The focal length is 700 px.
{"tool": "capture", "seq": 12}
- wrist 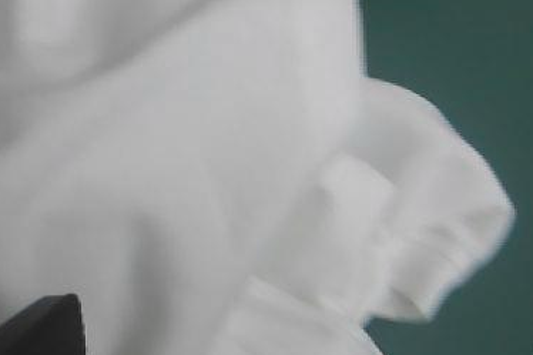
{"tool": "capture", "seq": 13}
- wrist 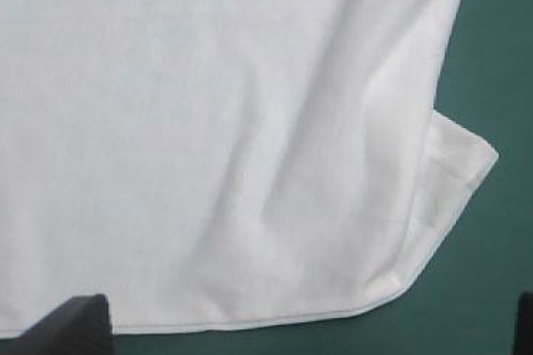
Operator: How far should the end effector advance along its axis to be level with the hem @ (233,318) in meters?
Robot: 0.178 m
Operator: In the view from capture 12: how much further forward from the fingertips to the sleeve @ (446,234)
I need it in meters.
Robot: 0.113 m
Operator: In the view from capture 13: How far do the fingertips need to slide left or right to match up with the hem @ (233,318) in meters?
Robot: left 0.033 m
